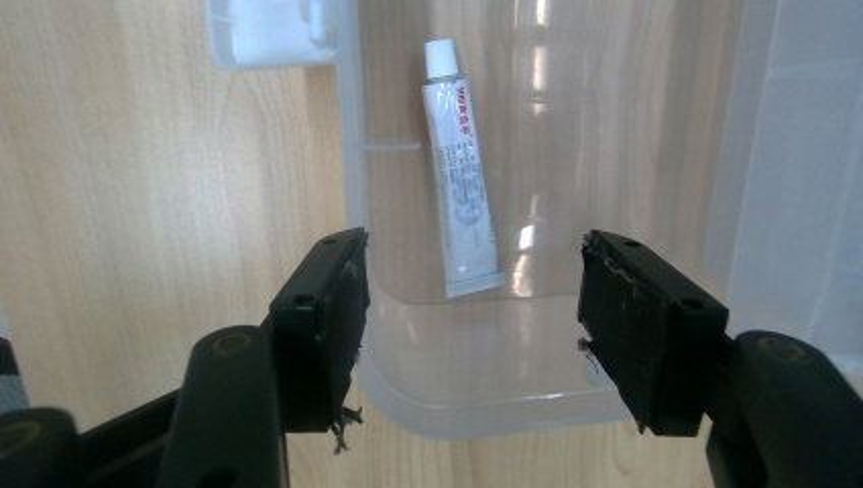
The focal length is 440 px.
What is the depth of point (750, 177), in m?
0.259
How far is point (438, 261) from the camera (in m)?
0.245
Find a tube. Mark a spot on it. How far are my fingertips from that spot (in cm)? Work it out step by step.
Where the fingertips would meet: at (465, 277), depth ≈ 11.2 cm
Tube: at (463, 173), depth ≈ 20.8 cm
Ahead = object depth - fingertip depth = 20.8 - 11.2 = 9.6 cm
Right of the fingertips ≈ 0.7 cm
Down from the fingertips ≈ -4.2 cm
Total distance = √(ahead² + right² + down²) = √(9.6² + 0.7² + (-4.2)²) = 10.5 cm
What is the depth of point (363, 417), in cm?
26.5
